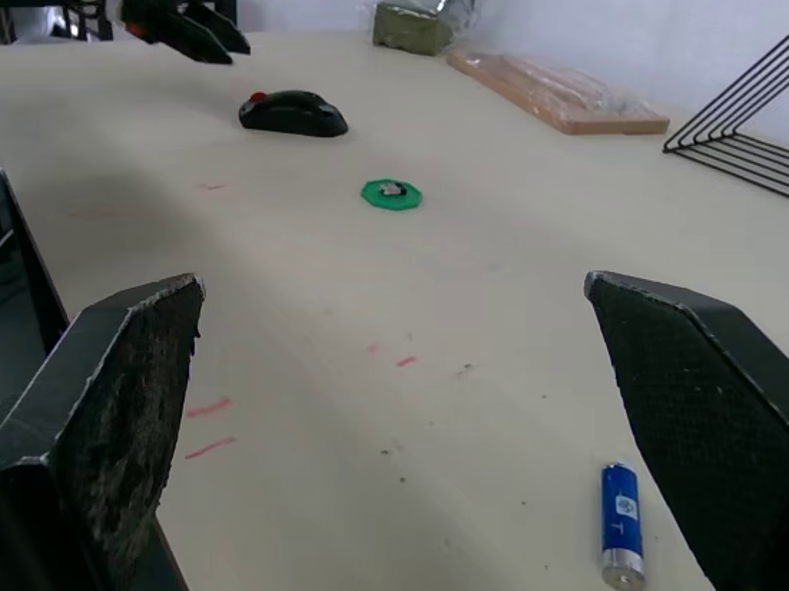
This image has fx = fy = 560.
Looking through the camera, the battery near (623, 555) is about 19.3cm away.
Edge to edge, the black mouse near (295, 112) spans 4.0cm.
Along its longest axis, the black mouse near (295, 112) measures 9.5cm.
